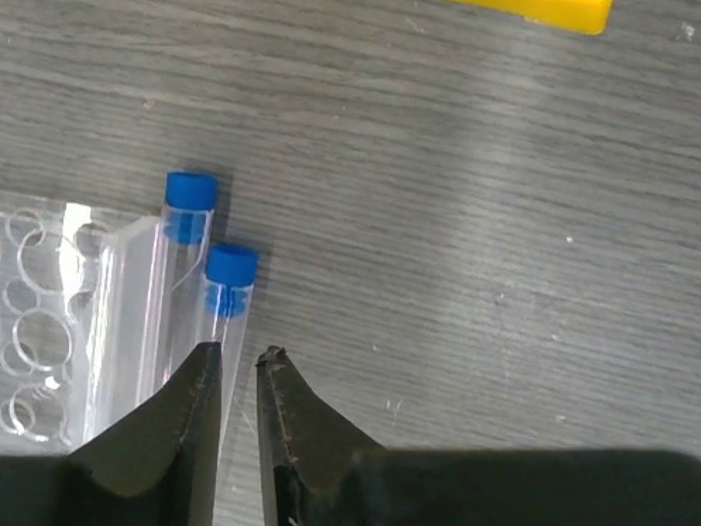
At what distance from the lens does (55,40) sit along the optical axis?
0.15 meters

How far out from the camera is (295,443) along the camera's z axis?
8.4cm

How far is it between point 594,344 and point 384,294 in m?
0.06

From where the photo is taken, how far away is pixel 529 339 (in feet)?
0.56

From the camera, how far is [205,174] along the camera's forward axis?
0.511 feet

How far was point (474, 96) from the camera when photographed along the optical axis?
0.16 meters

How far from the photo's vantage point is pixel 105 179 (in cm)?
15.6

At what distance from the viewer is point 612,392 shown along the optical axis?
0.572 feet

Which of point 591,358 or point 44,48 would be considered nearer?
point 44,48

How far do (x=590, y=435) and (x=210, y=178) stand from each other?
12.4cm

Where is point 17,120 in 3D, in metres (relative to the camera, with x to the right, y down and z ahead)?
(-0.089, -0.038, 0.152)

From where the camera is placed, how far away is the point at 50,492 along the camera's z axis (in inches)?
1.32

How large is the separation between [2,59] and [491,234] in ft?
0.44

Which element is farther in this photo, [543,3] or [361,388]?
[361,388]

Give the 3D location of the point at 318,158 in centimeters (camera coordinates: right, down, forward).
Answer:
(-0.9, -2.7, 15.8)

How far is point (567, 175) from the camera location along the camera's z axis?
0.530 feet

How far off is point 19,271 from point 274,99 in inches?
3.29

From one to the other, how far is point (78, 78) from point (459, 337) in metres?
0.12

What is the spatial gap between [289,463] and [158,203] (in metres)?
0.10

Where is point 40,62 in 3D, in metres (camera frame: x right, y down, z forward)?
(-0.080, -0.053, 0.149)

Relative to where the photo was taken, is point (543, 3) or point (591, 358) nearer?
point (543, 3)
